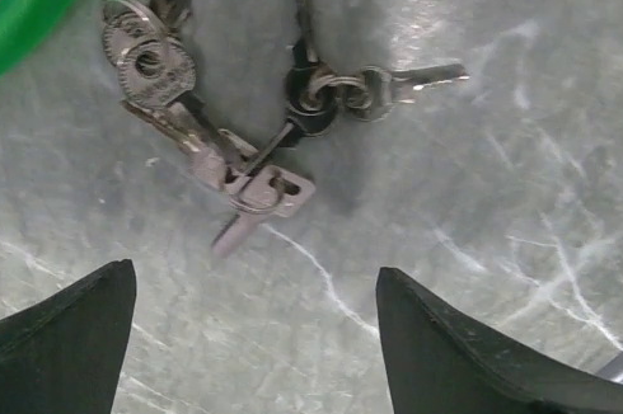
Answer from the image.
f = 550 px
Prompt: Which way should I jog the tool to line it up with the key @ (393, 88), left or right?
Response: right

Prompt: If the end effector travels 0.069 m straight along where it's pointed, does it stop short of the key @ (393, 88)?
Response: no

